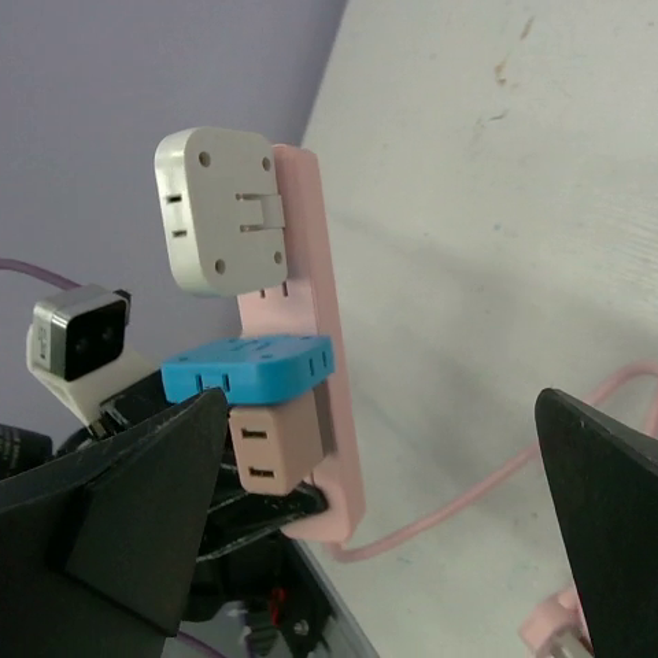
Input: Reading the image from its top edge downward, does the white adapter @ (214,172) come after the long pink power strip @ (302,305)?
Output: No
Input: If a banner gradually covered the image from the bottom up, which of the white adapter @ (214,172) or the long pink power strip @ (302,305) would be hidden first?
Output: The long pink power strip
